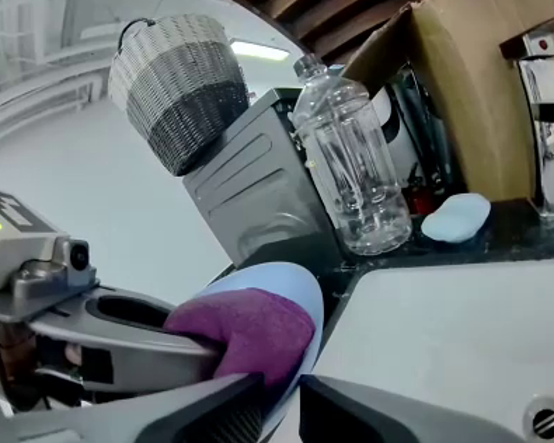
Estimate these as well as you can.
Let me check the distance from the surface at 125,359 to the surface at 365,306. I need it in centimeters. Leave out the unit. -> 19.2
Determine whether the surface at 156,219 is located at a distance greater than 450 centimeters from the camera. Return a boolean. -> False
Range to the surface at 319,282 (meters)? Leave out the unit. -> 0.242
